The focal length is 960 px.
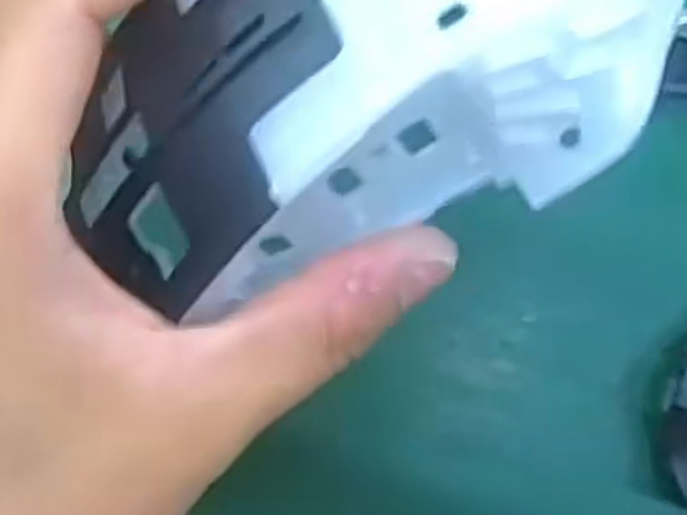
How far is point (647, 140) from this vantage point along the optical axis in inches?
11.42

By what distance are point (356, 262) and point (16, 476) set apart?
65 mm

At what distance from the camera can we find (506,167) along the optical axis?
157 mm

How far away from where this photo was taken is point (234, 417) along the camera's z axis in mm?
154

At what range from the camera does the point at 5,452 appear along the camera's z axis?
0.454 ft

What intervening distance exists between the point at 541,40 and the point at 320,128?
0.033m

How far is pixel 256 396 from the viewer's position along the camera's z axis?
0.509ft

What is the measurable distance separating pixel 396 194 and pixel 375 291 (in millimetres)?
16

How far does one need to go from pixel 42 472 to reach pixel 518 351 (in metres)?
0.203

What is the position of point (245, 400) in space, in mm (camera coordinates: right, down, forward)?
(-17, 24, 154)

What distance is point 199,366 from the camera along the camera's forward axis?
15.1 centimetres

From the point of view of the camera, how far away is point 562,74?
0.146m

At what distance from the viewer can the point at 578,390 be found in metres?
0.313

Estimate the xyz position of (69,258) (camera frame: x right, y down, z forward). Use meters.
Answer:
(-0.042, 0.000, 0.141)

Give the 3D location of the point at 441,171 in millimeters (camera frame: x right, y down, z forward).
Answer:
(15, -13, 160)

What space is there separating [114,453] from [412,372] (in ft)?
0.603

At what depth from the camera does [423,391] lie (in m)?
0.318
